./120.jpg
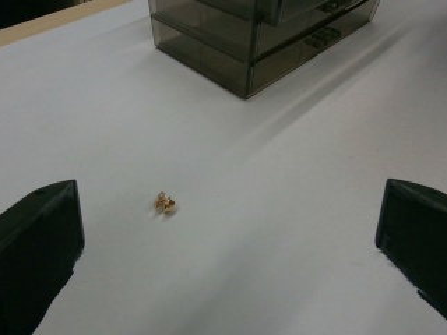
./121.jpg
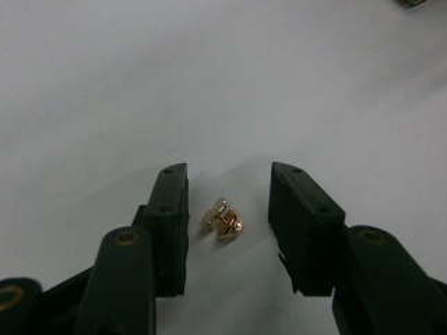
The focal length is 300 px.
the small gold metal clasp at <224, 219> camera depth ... 10.8 cm
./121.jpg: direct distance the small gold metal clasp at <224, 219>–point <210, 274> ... 1.9 cm
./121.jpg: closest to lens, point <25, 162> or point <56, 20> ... point <25, 162>
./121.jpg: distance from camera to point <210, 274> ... 10.5 cm
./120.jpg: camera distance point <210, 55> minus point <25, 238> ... 21.3 cm
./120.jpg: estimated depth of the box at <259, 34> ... 23.0 cm
